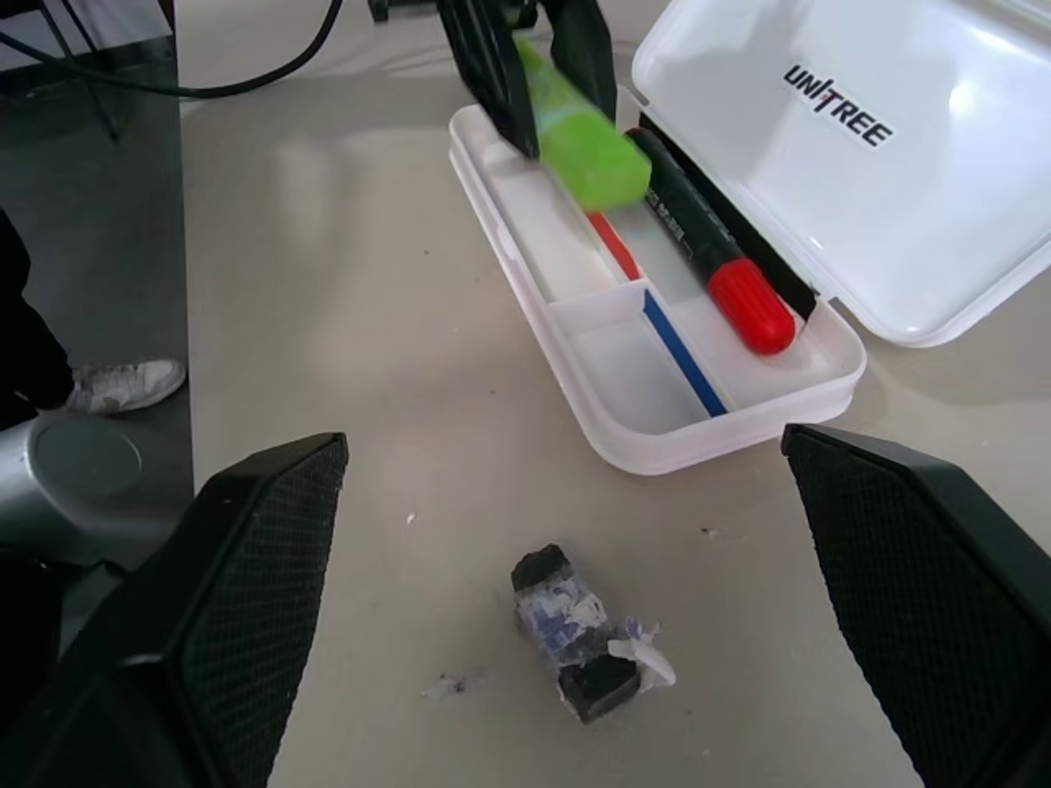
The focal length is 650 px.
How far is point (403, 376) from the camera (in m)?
0.234
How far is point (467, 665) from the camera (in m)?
0.169
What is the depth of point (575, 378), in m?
0.208
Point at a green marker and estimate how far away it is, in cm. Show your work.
Pixel: (578, 133)
Edges: (541, 155), (592, 104)
Size in the image = sqrt((592 - 541)**2 + (155 - 104)**2) = 72 px
Physical size ~ 2.7 cm
Depth = focal length * physical size / size in the image = 650 * 2.7 / 72 = 24.4 cm
